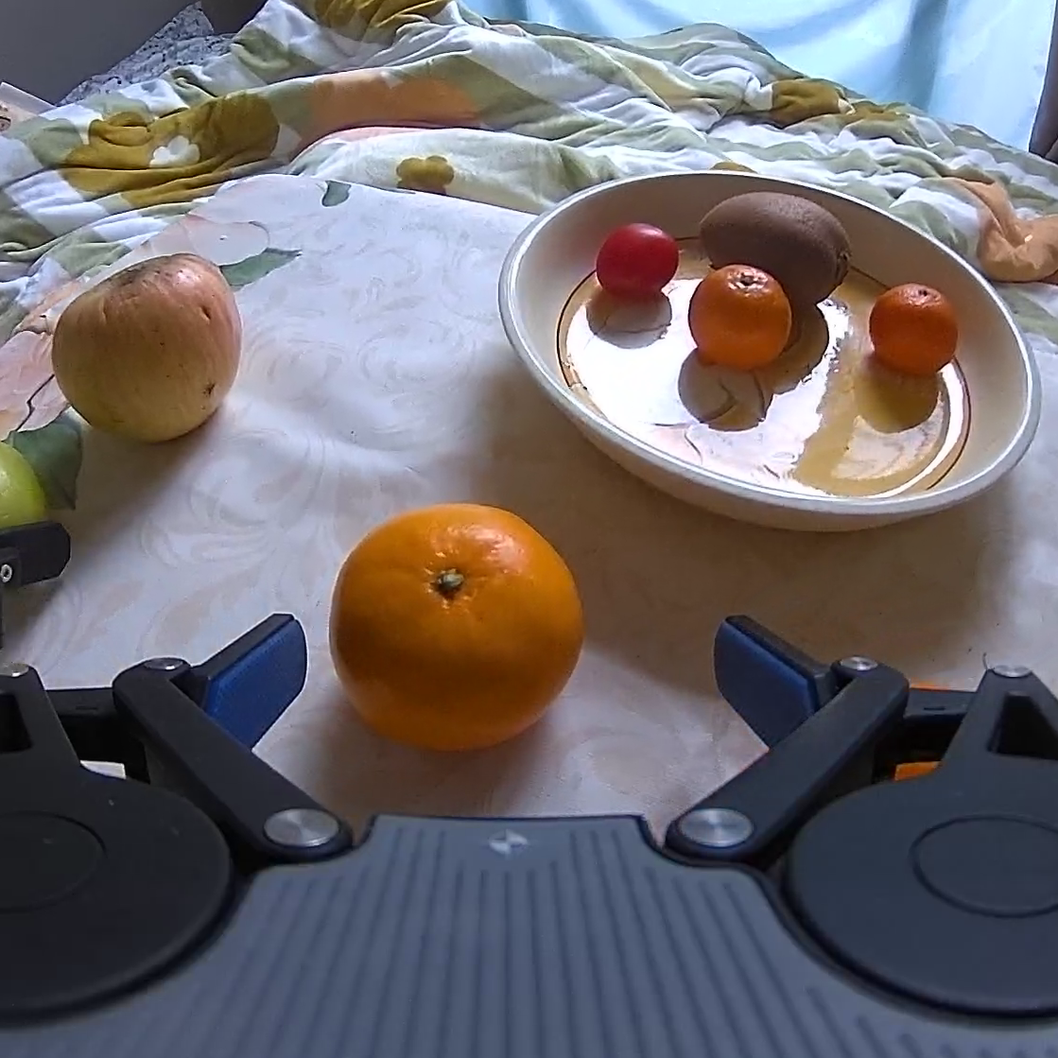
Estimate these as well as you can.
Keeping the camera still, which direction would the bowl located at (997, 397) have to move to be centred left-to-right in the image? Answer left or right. Left.
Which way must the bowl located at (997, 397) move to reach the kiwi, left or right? Left.
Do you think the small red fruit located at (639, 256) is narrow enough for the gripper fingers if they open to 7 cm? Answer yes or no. Yes.
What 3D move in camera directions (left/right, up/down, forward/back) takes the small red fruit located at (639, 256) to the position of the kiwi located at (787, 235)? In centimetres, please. 5.2 cm to the right; 0.6 cm up; 2.0 cm back.
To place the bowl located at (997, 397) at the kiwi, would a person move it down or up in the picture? Up.
